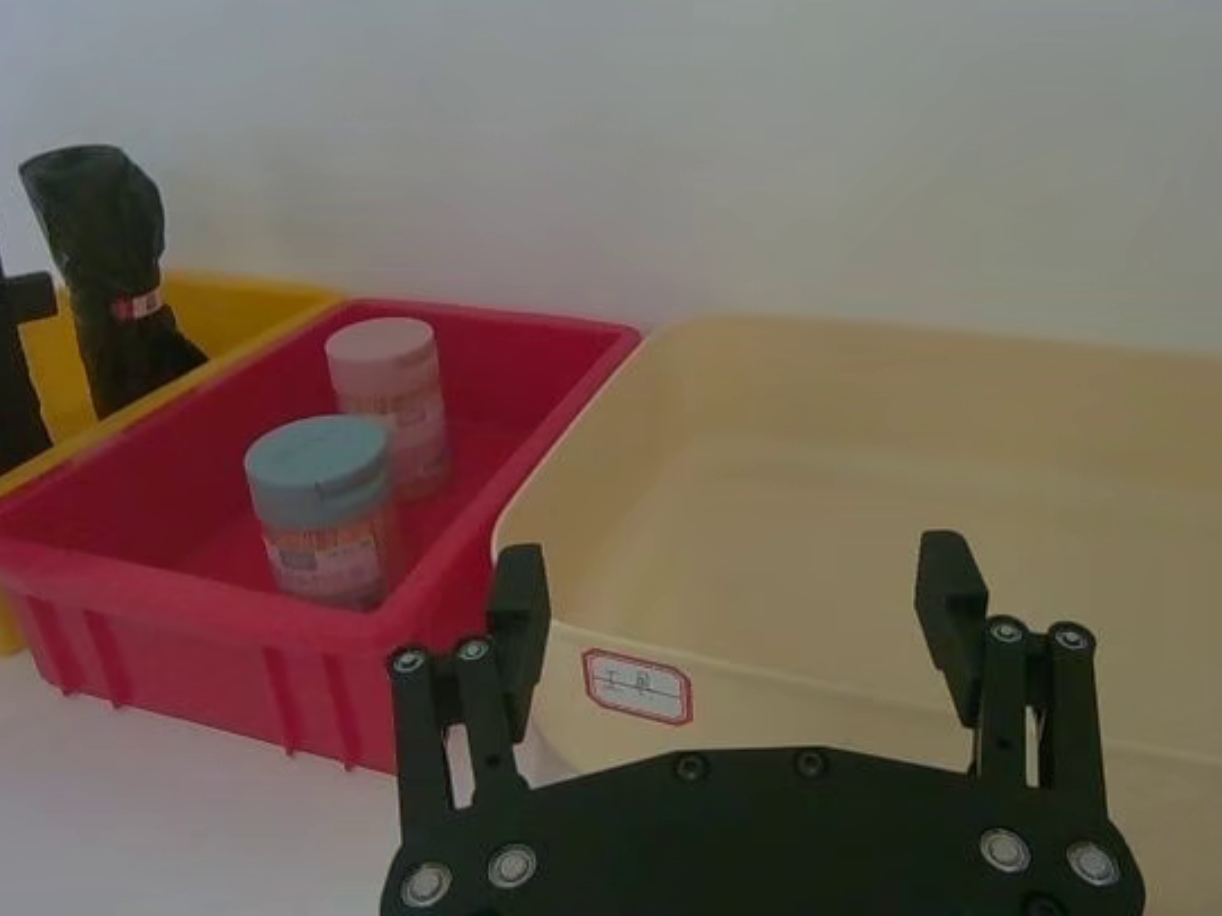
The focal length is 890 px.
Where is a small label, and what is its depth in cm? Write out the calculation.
Pixel: (635, 687)
Endpoints: (583, 673), (692, 700)
Apparent span = sqrt((692 - 583)^2 + (700 - 673)^2) = 112 px
Real span ≈ 3.0 cm
Depth = focal length * real span / apparent span = 890 * 3.0 / 112 = 23.8 cm
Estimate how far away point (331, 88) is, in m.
0.477
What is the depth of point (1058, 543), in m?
0.406
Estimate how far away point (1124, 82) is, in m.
0.371
